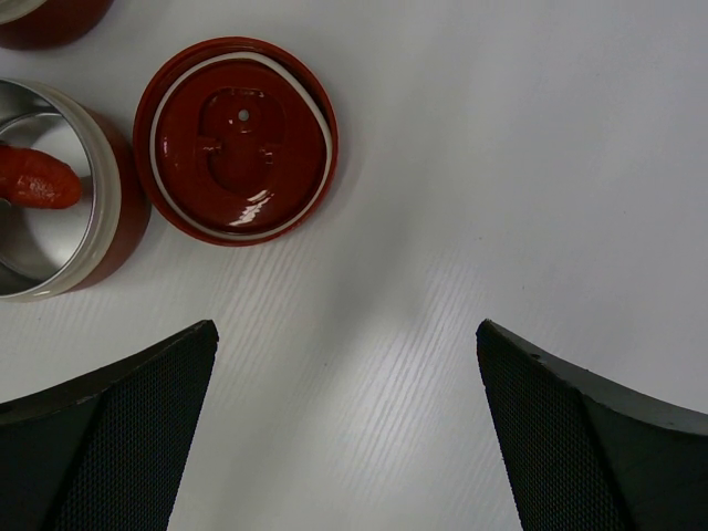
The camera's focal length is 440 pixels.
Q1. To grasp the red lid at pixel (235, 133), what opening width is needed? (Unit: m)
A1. It's about 0.115 metres across.

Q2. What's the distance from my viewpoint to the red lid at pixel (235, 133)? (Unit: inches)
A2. Depth: 9.9 inches.

